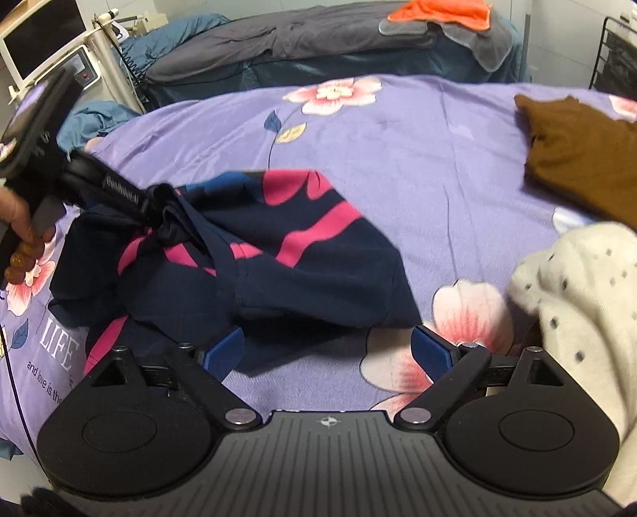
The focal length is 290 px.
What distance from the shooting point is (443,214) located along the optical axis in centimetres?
26.0

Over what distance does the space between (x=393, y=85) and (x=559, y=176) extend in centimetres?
30.6

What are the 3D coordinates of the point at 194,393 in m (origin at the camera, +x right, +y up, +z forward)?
(-0.034, -0.033, 0.066)

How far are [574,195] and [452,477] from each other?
1.027ft

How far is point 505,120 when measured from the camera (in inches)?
12.89

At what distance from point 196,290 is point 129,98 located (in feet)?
3.339

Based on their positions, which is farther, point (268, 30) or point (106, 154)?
point (268, 30)

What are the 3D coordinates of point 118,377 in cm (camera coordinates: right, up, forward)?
(-6.6, -3.5, 7.2)

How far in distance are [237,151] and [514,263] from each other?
1.175 feet

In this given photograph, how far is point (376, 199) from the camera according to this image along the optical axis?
0.926 feet

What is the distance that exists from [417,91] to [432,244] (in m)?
0.305

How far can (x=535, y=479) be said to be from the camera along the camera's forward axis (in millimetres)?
33

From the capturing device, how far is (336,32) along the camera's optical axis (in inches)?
25.50

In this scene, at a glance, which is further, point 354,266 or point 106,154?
point 106,154

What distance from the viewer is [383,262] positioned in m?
0.197

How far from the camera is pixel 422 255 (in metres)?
0.240

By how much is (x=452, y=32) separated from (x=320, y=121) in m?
0.487

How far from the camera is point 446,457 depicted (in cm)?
4.5

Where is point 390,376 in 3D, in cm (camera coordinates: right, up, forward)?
(4.2, -7.6, 18.9)

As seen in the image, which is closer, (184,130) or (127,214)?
(127,214)

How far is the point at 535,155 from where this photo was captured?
0.248 m

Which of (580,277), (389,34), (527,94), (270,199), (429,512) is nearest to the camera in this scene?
(429,512)

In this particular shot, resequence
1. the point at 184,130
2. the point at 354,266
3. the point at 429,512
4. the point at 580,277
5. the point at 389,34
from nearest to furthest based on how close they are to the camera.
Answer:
1. the point at 429,512
2. the point at 580,277
3. the point at 354,266
4. the point at 184,130
5. the point at 389,34
